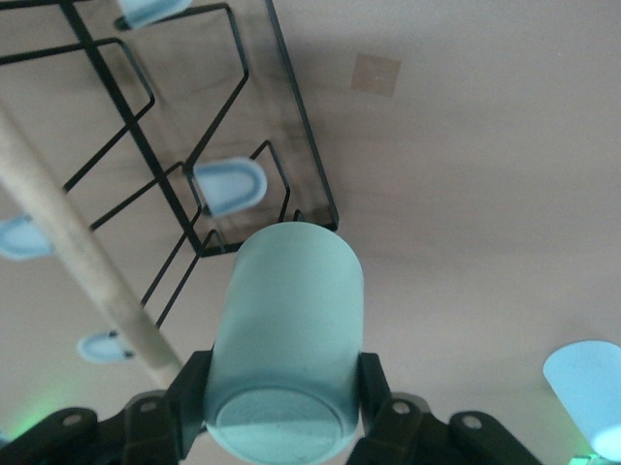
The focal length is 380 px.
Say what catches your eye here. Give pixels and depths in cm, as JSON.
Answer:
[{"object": "light blue cup", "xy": [588, 392], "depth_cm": 33.8}, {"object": "rack", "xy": [290, 135], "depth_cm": 27.7}]

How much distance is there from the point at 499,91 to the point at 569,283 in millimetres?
189

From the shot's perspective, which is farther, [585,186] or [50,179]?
[585,186]

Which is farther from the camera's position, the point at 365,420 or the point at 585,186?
the point at 585,186

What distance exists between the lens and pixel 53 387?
48.8 centimetres

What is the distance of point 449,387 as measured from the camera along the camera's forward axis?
41.6 cm

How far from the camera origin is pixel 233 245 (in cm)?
32.9

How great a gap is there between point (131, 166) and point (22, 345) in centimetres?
31.0

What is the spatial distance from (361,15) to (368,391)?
0.716ft

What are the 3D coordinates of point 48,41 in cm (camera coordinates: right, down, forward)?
(-18.1, -13.2, 25.5)

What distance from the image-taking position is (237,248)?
1.082ft

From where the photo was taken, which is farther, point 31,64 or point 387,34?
point 31,64

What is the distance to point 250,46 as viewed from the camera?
0.808 ft

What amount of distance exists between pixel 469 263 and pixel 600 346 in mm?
165

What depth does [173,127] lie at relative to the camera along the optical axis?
11.01 inches

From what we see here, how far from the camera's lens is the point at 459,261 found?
32.5 centimetres

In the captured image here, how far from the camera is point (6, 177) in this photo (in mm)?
134

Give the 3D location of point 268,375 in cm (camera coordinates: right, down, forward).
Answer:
(-1.4, 4.6, 12.1)
